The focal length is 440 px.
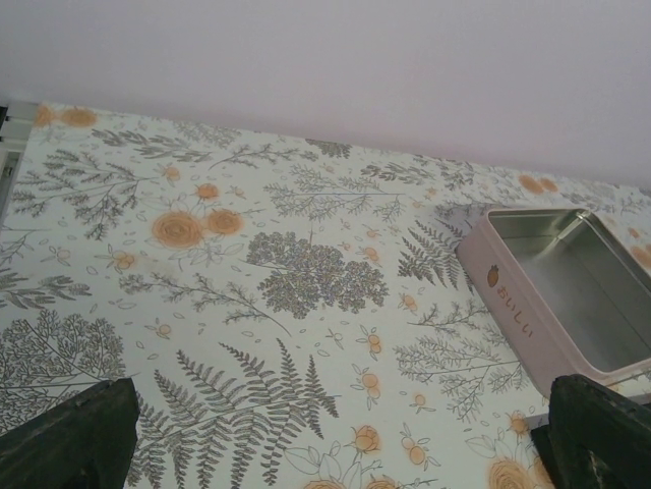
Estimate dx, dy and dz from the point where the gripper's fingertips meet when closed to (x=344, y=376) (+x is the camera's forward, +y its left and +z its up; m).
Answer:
(0.236, -0.011, -0.065)

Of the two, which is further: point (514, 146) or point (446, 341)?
point (514, 146)

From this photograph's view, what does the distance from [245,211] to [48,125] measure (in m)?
0.192

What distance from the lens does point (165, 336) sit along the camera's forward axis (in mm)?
306

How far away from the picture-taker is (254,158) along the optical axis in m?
0.461

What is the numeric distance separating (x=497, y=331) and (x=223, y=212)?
279 millimetres

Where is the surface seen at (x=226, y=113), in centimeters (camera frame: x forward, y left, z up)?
(47.7, 10.7, 14.1)

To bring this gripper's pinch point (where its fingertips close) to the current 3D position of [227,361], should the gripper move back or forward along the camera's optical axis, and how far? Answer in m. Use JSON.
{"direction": "forward", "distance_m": 0.214}

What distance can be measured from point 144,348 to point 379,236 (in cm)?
24.4

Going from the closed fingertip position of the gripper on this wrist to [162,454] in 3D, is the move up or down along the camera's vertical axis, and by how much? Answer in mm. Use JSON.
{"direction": "down", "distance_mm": 89}

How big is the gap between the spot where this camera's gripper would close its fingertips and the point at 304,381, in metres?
0.233

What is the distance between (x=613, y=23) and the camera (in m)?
0.487

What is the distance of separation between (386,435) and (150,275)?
0.209 m

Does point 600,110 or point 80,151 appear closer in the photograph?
point 80,151

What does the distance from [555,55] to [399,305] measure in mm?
358

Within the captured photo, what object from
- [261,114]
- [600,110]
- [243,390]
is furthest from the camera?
[600,110]

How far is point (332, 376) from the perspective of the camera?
1.075 feet

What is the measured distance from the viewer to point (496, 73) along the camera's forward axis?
509 millimetres

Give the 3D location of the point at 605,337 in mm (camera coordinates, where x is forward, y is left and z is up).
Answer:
(464, -301, -100)

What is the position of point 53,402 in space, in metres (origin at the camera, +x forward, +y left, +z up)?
(0.258, 0.159, -0.092)

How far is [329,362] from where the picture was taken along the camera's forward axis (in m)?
0.334

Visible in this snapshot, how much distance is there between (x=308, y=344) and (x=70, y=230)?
0.659ft

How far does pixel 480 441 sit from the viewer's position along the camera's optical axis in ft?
1.093

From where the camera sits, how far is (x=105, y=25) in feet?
1.274

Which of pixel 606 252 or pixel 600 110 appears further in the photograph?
pixel 600 110

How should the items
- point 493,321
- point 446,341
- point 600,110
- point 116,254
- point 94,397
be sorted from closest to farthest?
point 94,397 → point 116,254 → point 446,341 → point 493,321 → point 600,110

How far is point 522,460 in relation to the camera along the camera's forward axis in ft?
1.095
